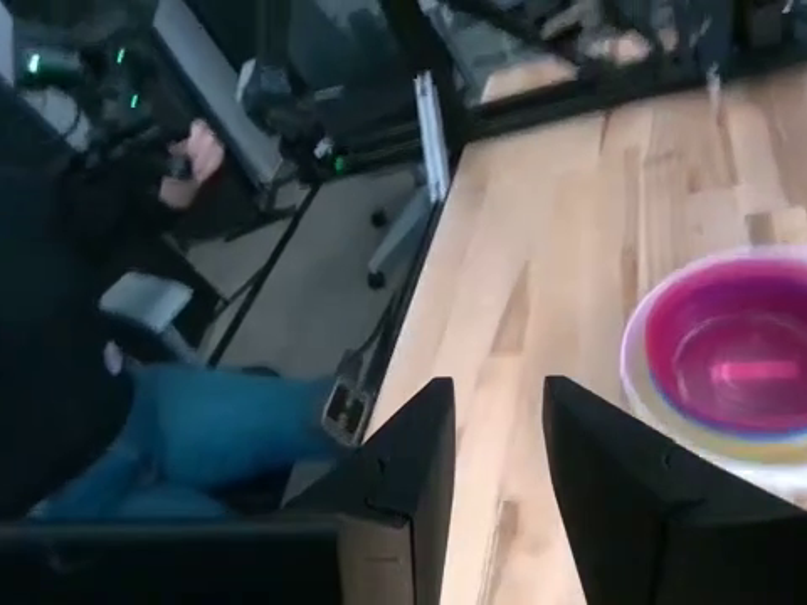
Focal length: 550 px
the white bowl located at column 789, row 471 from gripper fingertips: 231 mm
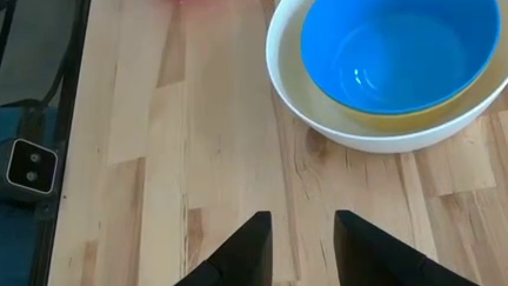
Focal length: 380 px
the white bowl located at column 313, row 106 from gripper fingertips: 147 mm
